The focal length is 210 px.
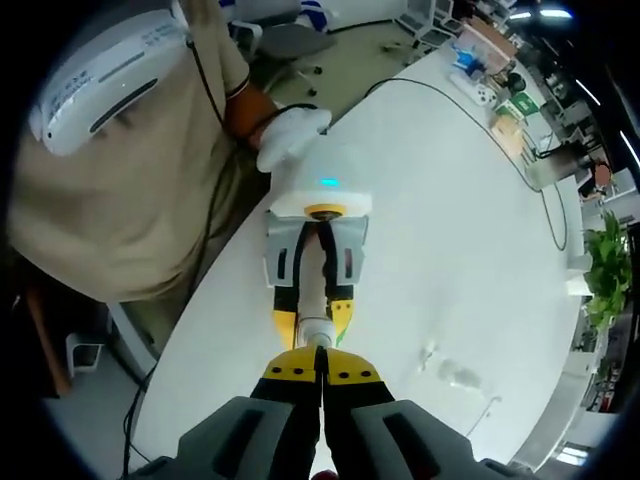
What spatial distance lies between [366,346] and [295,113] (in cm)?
25.2

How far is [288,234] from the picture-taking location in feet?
0.59

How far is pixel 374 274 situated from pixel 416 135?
0.823ft

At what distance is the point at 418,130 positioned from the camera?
1.021 feet

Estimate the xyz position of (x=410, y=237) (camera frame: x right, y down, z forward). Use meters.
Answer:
(0.111, -0.012, 0.272)

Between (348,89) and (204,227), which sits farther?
(348,89)

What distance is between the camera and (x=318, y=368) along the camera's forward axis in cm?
8.4

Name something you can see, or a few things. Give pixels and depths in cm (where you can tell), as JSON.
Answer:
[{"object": "table", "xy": [439, 220], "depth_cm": 28.6}, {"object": "pump bottle", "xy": [316, 323], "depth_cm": 14.6}, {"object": "clear cover", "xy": [455, 371]}]

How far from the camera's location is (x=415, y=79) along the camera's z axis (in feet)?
1.14

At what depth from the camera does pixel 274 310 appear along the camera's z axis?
178 mm

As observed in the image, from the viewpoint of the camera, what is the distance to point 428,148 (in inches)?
12.09

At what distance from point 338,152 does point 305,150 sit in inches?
0.80

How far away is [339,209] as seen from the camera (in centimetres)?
13.2

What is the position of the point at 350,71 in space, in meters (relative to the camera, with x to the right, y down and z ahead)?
(0.171, -1.349, 1.216)

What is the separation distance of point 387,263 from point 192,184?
0.27 metres

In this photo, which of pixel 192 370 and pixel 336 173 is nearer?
pixel 336 173

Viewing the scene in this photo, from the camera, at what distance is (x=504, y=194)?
0.33 metres

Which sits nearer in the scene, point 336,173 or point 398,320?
point 336,173
